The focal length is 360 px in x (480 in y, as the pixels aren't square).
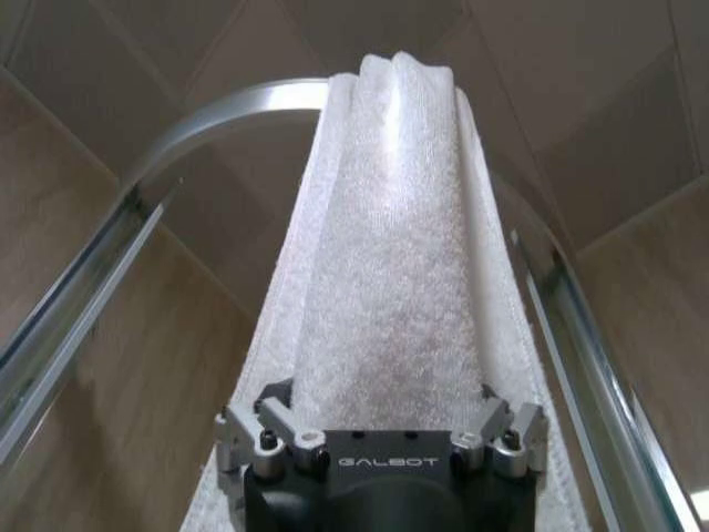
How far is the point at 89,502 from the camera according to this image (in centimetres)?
69.4

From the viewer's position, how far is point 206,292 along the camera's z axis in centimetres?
107.1

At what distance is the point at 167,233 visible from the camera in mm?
1021

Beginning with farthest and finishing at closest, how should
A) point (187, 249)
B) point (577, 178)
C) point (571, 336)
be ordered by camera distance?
point (187, 249) > point (577, 178) > point (571, 336)

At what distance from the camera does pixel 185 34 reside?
0.784 meters

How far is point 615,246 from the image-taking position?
3.035 ft

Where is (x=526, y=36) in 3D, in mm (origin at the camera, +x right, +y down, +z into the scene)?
(352, -365, 745)

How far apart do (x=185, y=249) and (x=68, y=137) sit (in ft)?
1.121

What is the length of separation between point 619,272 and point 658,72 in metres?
0.339

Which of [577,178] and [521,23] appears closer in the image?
[521,23]

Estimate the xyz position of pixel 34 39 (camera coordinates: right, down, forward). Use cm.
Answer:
(-72.9, -39.1, 81.6)

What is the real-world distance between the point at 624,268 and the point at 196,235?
1123mm

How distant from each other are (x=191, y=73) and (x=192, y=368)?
55.2 centimetres

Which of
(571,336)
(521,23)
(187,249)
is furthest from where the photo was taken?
(187,249)

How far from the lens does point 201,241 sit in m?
1.030

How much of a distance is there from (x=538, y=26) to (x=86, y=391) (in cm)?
110.1

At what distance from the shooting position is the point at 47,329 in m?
0.386

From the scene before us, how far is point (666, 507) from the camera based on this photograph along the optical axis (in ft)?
1.057

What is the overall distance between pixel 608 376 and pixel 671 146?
2.260 feet

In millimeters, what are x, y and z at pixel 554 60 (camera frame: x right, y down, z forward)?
(419, -335, 763)

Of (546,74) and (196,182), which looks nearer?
(546,74)

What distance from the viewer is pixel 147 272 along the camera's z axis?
0.952 metres
